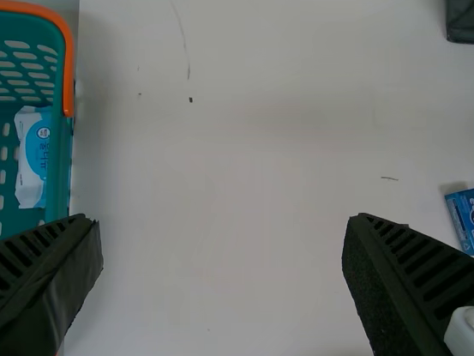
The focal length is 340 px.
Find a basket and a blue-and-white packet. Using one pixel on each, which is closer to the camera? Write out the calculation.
Basket: pixel (21, 40), depth ≈ 36.8 cm
Blue-and-white packet: pixel (33, 121), depth ≈ 45.1 cm
Comparison: 36.8 < 45.1
Closer: basket
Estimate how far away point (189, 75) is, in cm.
39.8
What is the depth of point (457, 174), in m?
0.421
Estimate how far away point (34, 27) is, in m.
0.345
